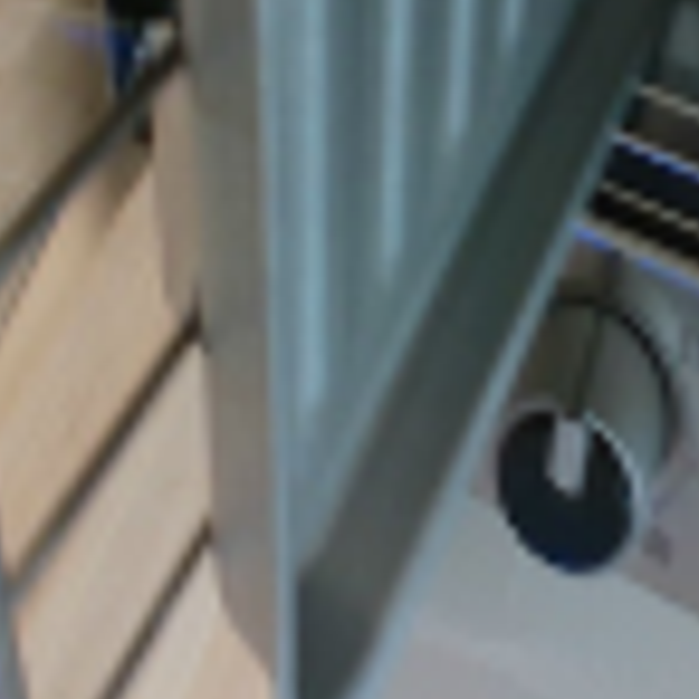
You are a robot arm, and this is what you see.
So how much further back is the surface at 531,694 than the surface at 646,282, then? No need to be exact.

16 in

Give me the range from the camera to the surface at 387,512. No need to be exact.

7 in

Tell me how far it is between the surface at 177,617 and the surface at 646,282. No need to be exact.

9 in

